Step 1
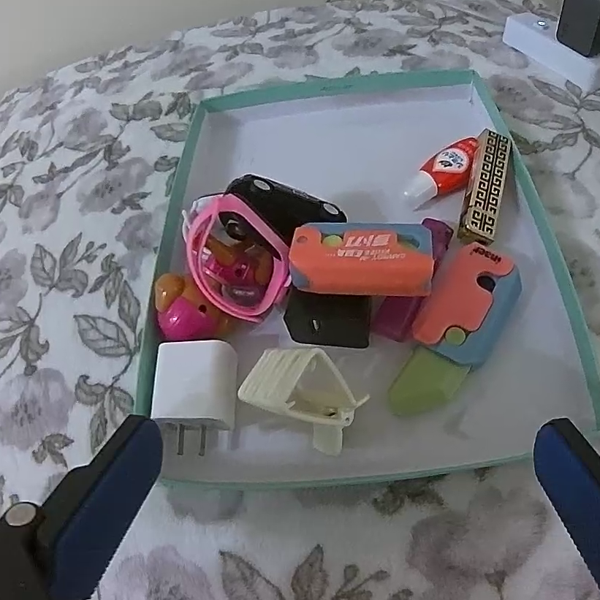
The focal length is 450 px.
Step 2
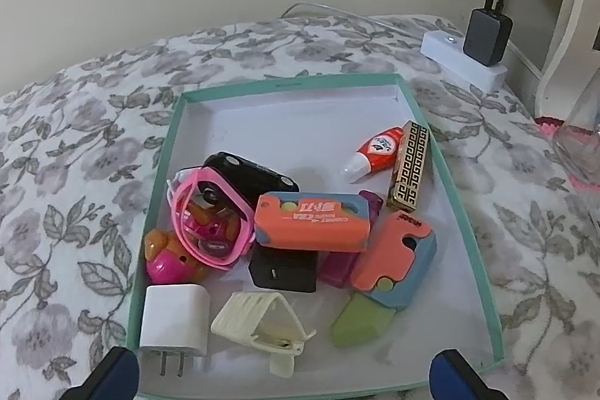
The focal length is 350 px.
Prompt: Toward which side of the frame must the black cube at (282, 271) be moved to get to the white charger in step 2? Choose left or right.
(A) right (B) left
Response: (B)

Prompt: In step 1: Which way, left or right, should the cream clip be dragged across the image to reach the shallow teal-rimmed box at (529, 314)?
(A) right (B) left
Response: (A)

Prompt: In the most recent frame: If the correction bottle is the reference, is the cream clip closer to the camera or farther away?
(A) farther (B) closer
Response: (B)

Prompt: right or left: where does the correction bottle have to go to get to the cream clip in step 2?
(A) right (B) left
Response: (B)

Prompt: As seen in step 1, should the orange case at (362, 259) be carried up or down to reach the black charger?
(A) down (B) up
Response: (B)

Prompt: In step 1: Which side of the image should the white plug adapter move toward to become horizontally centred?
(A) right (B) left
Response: (A)

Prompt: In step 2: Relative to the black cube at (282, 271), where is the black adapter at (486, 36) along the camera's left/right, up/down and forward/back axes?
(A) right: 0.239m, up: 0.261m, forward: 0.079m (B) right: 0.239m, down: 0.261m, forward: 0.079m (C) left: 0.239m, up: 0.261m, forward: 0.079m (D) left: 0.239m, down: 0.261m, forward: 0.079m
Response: (A)

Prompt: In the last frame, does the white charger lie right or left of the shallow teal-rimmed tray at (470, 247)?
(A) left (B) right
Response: (A)

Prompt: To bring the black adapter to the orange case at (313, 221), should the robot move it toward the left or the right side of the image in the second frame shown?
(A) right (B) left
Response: (B)

